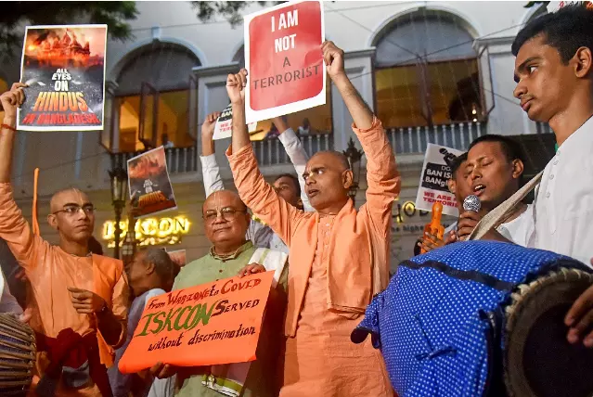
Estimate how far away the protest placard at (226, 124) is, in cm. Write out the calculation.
Opposite edges: (214, 124), (257, 124)
Physical size ≈ 33.3 cm
Apparent size = 257 − 214 = 43 px
Focal length ≈ 550 px
Depth = focal length × physical size ÷ apparent size = 550 × 33.3 ÷ 43 = 425.9 cm
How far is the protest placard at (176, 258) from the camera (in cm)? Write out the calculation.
Opposite edges: (167, 253), (186, 253)
Physical size ≈ 20.4 cm
Apparent size = 186 − 167 = 19 px
Depth = focal length × physical size ÷ apparent size = 550 × 20.4 ÷ 19 = 590.5 cm
